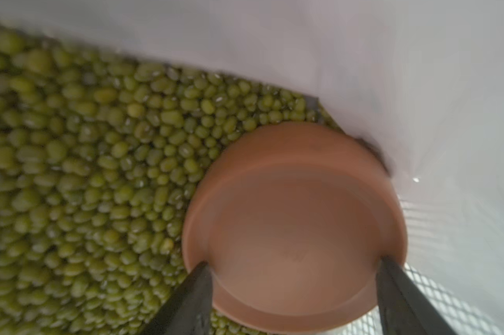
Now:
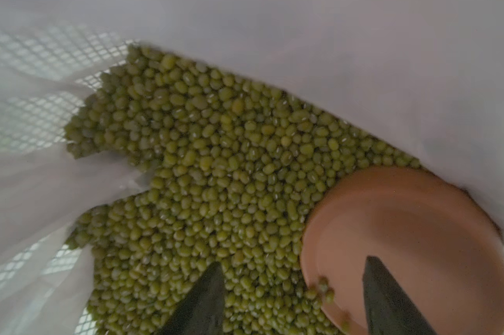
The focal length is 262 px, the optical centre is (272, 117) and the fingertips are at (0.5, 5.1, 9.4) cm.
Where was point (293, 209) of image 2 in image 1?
[164, 197]
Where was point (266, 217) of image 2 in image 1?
[131, 212]
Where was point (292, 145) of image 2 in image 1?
[149, 112]
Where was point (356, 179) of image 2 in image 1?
[243, 148]
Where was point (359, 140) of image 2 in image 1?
[240, 97]
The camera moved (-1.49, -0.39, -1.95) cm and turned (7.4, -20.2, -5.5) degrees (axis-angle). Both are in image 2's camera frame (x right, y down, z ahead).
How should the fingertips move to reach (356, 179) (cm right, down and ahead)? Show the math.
Match in image 1: (243, 148)
Lens distortion: small
Corrected for the turn = (243, 148) rotated by (-7.4, 20.2, 5.5) degrees = (332, 186)
Disparity in x = 332 − 356 = -24 px
Pixels from centre = 332 − 272 = 60 px
Depth = (focal length × move right − pixels from centre × move ahead) ÷ disparity = (262 × (-1.49) − 60 × (-1.95)) ÷ (-24) = (-390.38 − (-117)) ÷ (-24) = -273.38 ÷ (-24) = 11.4 cm
Right of the camera ≈ 3.7 cm
Down from the camera ≈ 2.5 cm
From the fingertips = (right, down, depth) − fingertips = (3.7, 2.5, 11.4) − (0.5, 5.1, 9.4) = (3.2, -2.6, 2.0) cm
Would closing now pinch that exact spot? no
